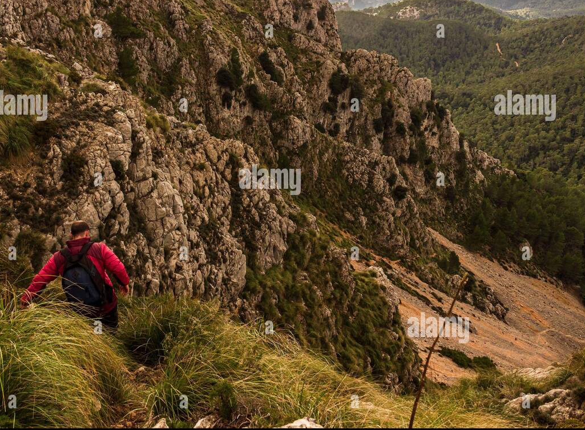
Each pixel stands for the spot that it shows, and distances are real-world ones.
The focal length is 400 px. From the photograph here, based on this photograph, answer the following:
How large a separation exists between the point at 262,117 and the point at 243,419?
5534 centimetres

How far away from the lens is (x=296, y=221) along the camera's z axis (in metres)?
32.8

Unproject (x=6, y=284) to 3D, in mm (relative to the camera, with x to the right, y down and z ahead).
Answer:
(-4996, 1223, 6727)

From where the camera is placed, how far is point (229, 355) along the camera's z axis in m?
6.09

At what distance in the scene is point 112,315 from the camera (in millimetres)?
6875

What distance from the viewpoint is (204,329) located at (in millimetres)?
6972

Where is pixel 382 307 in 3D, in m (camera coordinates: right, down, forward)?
(7.35, 7.63, 33.55)

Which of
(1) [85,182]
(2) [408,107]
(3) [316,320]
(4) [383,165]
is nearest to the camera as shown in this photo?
(1) [85,182]

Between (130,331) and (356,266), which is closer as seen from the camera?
(130,331)

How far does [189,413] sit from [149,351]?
203 cm

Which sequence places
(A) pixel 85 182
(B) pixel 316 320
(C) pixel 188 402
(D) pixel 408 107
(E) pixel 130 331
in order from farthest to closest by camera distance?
(D) pixel 408 107
(B) pixel 316 320
(A) pixel 85 182
(E) pixel 130 331
(C) pixel 188 402

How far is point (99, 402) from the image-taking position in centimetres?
475

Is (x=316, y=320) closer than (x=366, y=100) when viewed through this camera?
Yes

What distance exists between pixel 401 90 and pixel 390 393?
7781cm

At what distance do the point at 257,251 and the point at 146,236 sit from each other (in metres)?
11.1

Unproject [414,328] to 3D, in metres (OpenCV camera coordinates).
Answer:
(13.32, 12.38, 44.80)

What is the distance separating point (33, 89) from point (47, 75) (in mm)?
1427

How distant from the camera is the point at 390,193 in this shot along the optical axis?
214ft

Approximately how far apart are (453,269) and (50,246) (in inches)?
2667

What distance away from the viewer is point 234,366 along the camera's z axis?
5.95 m

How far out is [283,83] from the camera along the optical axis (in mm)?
62493

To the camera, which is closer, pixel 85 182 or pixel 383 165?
pixel 85 182

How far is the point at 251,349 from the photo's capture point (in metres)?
6.73
